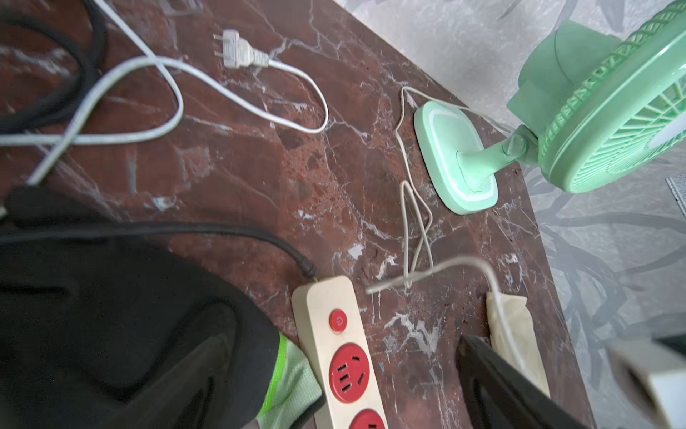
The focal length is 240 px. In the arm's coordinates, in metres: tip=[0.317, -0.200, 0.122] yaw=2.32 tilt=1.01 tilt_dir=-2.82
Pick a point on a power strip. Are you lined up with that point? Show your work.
Power strip: at (329, 326)
Spot straight below the gripper: (263, 339)
Gap right in the image: about 0.045 m
Gap up in the image: about 0.007 m
Image right, in the arm's axes = (cos(yaw), sin(yaw)) = (cos(2.32), sin(2.32)) = (-0.681, 0.732)
Image up, in the arm's axes = (-sin(yaw), cos(yaw)) = (-0.732, -0.681)
Move = gap right * image right + gap up * image up = 0.045 * (-0.681, 0.732) + 0.007 * (-0.732, -0.681) = (-0.036, 0.028) m
New position = tip + move = (0.317, -0.200) + (-0.036, 0.028) = (0.281, -0.172) m
Length of the move = sqrt((-0.036)^2 + 0.028^2) = 0.046 m
Lined up (within 0.02 m)? 0.046 >= 0.02, so no
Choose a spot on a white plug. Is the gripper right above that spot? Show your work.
White plug: at (239, 54)
Spot straight below the gripper: (263, 339)
Gap right in the image: about -0.054 m
Gap up in the image: about 0.229 m
Image right, in the arm's axes = (cos(yaw), sin(yaw)) = (cos(2.32), sin(2.32)) = (-0.681, 0.732)
Image up, in the arm's axes = (-sin(yaw), cos(yaw)) = (-0.732, -0.681)
Move = gap right * image right + gap up * image up = -0.054 * (-0.681, 0.732) + 0.229 * (-0.732, -0.681) = (-0.131, -0.195) m
New position = tip + move = (0.317, -0.200) + (-0.131, -0.195) = (0.186, -0.395) m
Length of the move = sqrt((-0.131)^2 + (-0.195)^2) = 0.235 m
Lined up (within 0.02 m)? 0.235 >= 0.02, so no
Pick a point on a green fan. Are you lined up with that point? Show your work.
Green fan: at (598, 100)
Spot straight below the gripper: (263, 339)
Gap right in the image: about 0.225 m
Gap up in the image: about 0.183 m
Image right, in the arm's axes = (cos(yaw), sin(yaw)) = (cos(2.32), sin(2.32)) = (-0.681, 0.732)
Image up, in the arm's axes = (-sin(yaw), cos(yaw)) = (-0.732, -0.681)
Move = gap right * image right + gap up * image up = 0.225 * (-0.681, 0.732) + 0.183 * (-0.732, -0.681) = (-0.287, 0.040) m
New position = tip + move = (0.317, -0.200) + (-0.287, 0.040) = (0.030, -0.160) m
Length of the move = sqrt((-0.287)^2 + 0.040^2) = 0.290 m
Lined up (within 0.02 m)? 0.290 >= 0.02, so no
